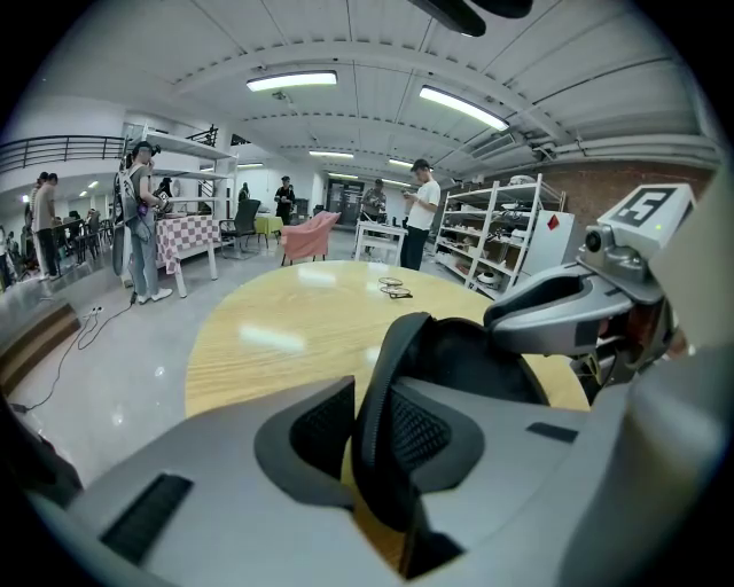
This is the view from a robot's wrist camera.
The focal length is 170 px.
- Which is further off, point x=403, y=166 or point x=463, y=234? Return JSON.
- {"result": "point x=403, y=166"}
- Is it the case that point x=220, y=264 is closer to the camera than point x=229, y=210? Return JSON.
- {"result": true}
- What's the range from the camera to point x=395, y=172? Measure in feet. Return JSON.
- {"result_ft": 16.3}
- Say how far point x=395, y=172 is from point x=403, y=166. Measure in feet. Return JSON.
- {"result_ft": 1.0}
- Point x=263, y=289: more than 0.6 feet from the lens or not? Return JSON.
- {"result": true}
